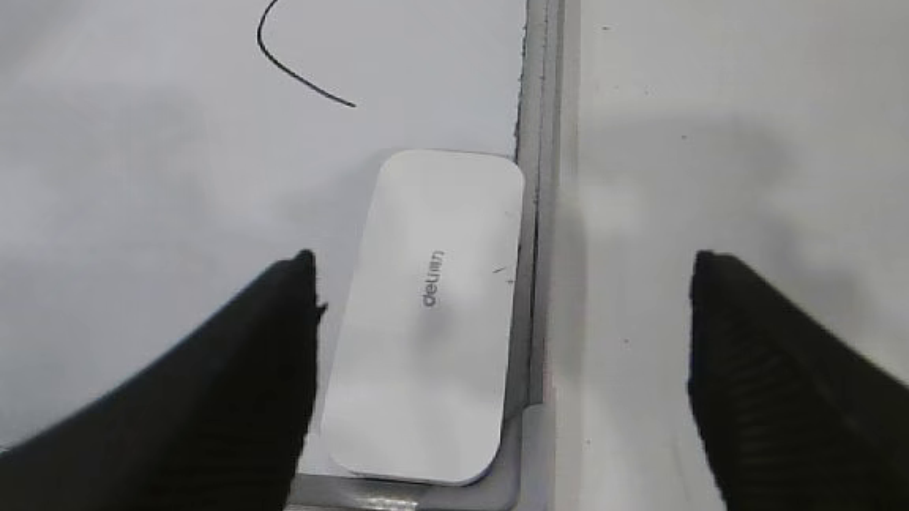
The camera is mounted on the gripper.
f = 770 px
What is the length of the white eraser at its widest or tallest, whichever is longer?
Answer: 13.7 cm.
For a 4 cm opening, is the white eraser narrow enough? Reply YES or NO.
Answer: NO.
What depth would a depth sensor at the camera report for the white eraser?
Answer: 29.2 cm.
